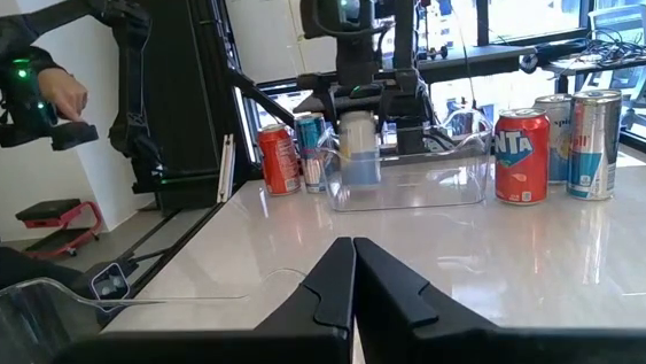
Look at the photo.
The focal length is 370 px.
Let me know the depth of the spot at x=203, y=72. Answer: about 77.8 centimetres
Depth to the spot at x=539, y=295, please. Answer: about 34.0 centimetres
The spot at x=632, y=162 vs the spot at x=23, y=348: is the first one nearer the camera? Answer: no
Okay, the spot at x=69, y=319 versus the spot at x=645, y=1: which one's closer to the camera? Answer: the spot at x=69, y=319
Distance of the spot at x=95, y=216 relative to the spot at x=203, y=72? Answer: about 256.9 centimetres
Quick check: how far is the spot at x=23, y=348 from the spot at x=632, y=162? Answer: about 80.8 centimetres
